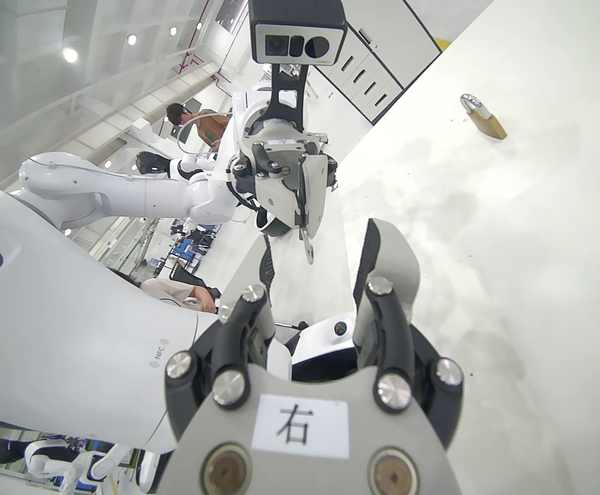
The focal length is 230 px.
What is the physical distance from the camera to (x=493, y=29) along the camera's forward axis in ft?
1.085

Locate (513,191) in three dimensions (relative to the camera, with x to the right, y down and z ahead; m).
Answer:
(0.207, -0.044, 0.215)

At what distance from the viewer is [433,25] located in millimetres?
2243

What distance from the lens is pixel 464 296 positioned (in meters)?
0.214

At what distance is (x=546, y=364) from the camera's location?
0.471 ft

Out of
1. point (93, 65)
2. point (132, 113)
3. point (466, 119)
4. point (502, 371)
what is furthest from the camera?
point (132, 113)

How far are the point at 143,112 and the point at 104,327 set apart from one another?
6242 mm

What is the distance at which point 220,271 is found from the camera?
373.2 centimetres

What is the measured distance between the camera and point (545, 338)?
0.495ft

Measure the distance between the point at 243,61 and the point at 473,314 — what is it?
696.5cm

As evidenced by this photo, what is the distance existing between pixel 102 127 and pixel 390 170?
6013mm

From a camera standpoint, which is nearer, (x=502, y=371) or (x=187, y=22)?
(x=502, y=371)

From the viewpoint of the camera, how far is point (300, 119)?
9.31 inches

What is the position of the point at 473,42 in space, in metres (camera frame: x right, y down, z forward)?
(0.289, -0.335, 0.359)

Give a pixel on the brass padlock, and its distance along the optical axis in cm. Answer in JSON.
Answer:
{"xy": [483, 117], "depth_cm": 24.1}

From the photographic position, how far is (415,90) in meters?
0.453

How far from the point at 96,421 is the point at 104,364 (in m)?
0.077

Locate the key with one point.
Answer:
[307, 246]

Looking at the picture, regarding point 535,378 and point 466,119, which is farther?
point 466,119
